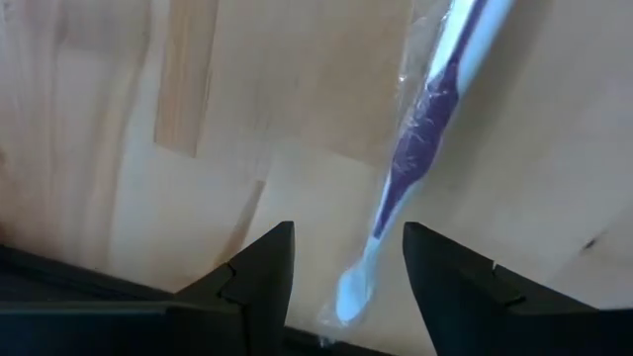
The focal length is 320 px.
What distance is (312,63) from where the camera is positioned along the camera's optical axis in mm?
94

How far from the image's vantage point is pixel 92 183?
12.1 cm

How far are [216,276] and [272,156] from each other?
0.175 feet

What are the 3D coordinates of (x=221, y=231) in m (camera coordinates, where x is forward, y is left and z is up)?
(0.131, 0.040, -0.021)

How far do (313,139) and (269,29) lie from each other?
0.036 meters

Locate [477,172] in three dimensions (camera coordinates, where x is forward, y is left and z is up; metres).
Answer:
(0.110, -0.055, 0.003)

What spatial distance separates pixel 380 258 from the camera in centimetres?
13.3

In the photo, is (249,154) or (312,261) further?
(312,261)

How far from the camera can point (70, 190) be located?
0.123 meters

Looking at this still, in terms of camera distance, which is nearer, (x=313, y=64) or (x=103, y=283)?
(x=313, y=64)

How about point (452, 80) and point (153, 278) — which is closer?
point (452, 80)

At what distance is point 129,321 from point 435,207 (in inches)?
4.17

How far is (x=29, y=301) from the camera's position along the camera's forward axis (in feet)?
0.442

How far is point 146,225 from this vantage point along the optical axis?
0.131 m

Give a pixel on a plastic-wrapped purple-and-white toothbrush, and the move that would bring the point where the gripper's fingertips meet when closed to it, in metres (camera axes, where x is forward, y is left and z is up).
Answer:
(415,159), offset (-0.008, -0.021, 0.026)

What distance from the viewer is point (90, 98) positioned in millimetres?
103

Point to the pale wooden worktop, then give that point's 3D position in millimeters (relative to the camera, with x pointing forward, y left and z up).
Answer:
[130,130], at (108, 64, 17)

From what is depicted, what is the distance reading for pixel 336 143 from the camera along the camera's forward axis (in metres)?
0.107

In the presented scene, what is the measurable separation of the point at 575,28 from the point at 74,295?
208mm
